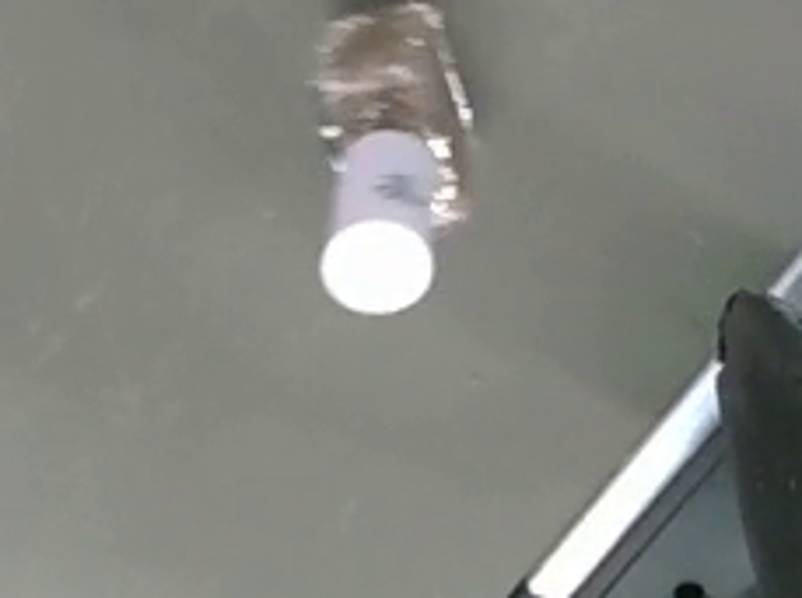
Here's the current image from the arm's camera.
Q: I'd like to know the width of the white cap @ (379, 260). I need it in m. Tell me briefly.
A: I'd put it at 0.014m.
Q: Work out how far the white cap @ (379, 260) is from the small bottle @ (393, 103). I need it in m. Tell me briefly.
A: Roughly 0.036m.
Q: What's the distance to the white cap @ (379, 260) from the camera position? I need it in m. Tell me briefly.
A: 0.200m.
